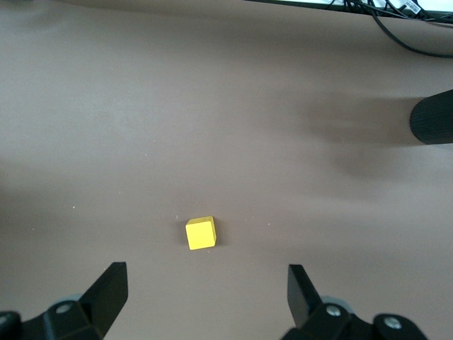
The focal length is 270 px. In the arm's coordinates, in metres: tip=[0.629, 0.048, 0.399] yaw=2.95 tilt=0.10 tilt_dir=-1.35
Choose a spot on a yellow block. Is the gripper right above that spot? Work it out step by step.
Yellow block: pixel (200, 229)
Spot straight below the gripper: (229, 195)
Error right in the picture ~ -0.053 m
Error up in the picture ~ -0.060 m
Picture right, in the arm's axes = (cos(yaw), sin(yaw)) = (cos(2.95), sin(2.95)) = (-0.982, 0.190)
Picture up, in the arm's axes = (-sin(yaw), cos(yaw)) = (-0.190, -0.982)
Move = error right * picture right + error up * picture up = -0.053 * (-0.982, 0.190) + (-0.060) * (-0.190, -0.982) = (0.063, 0.049) m
Goal = tip + move = (0.629, 0.048) + (0.063, 0.049) = (0.692, 0.097) m
Distance to move = sqrt(0.063**2 + 0.049**2) = 0.080 m
Lined up (within 0.02 m)? 0.080 >= 0.02, so no
